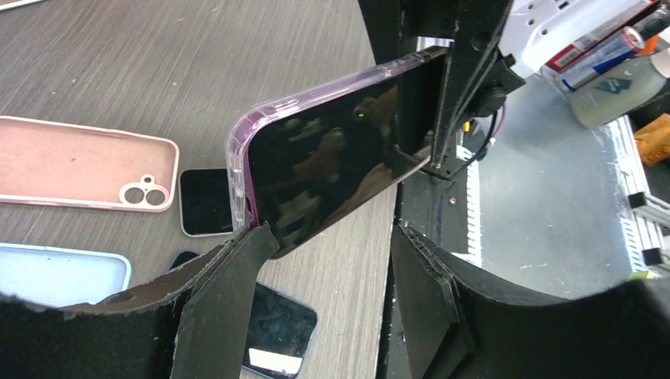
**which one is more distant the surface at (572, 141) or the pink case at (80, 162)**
surface at (572, 141)

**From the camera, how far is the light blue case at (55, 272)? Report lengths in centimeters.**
27.0

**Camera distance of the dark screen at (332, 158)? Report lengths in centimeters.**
15.9

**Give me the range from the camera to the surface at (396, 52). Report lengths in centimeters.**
17.6

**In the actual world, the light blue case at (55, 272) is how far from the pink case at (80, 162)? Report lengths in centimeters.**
9.9

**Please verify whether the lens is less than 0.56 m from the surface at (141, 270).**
yep

